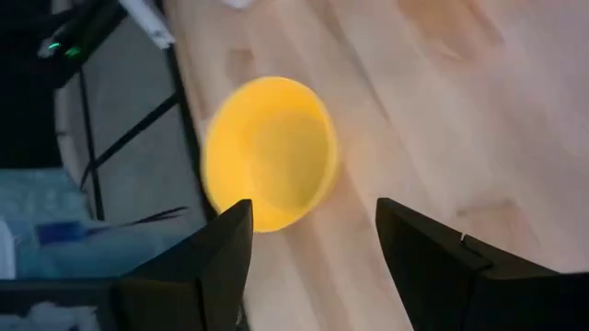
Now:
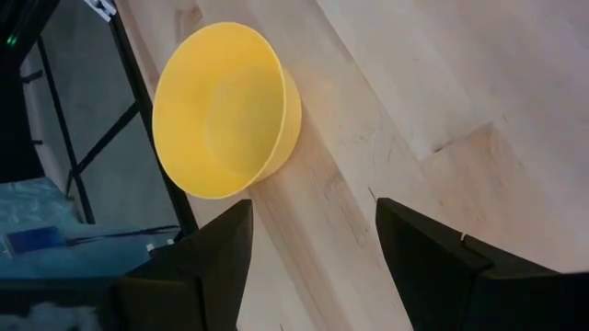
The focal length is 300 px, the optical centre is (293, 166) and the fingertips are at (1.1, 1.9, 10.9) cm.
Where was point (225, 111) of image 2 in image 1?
[268, 150]
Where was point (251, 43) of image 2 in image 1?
[301, 97]
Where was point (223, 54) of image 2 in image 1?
[273, 101]
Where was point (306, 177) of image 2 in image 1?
[337, 222]
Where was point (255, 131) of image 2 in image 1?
[296, 173]
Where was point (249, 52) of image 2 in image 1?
[298, 104]
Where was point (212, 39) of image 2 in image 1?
[265, 90]
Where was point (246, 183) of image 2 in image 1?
[289, 221]
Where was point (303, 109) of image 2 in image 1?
[342, 160]
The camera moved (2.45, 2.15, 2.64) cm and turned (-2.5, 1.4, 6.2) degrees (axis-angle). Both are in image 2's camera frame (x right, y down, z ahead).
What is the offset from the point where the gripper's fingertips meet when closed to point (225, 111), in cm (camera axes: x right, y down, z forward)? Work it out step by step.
Same point in image 1: (268, 150)
Lens distortion: small
Corrected for the turn = (268, 150) rotated by (2.5, -1.4, -6.2) degrees = (258, 140)
Parallax in x = 258 - 225 = 33 px
Pixels from centre = 258 - 293 = -35 px
Depth = (focal length × move right - pixels from centre × move ahead) / parallax = (300 × 2.45 - (-35) × 2.64) / 33 = (735 - (-92.4)) / 33 = 827.4 / 33 = 25.1 cm
Right of the camera = (x - centre x) × depth / focal length = (225 - 293) × 25.1 / 300 = -5.7 cm
Down from the camera = (y - centre y) × depth / focal length = (111 - 166) × 25.1 / 300 = -4.6 cm
Offset = (right, down, depth) - fingertips = (-5.7, -4.6, 25.1) - (1.1, 1.9, 10.9) = (-6.8, -6.5, 14.2) cm
Between the fingers? no
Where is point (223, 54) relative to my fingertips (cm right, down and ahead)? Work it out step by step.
Same point in image 1: (273, 101)
Lens distortion: small
Corrected for the turn = (273, 101) rotated by (2.5, -1.4, -6.2) degrees = (258, 90)
Parallax in y = 90 - 54 = 36 px
Pixels from centre = 90 - 166 = -76 px
Depth = (focal length × move down - pixels from centre × move ahead) / parallax = (300 × 2.15 - (-76) × 2.64) / 36 = (645 - (-200.64)) / 36 = 845.64 / 36 = 23.5 cm
Right of the camera = (x - centre x) × depth / focal length = (223 - 293) × 23.5 / 300 = -5.5 cm
Down from the camera = (y - centre y) × depth / focal length = (54 - 166) × 23.5 / 300 = -8.8 cm
Offset = (right, down, depth) - fingertips = (-5.5, -8.8, 23.5) - (1.1, 1.9, 10.9) = (-6.6, -10.7, 12.6) cm
Between the fingers? no
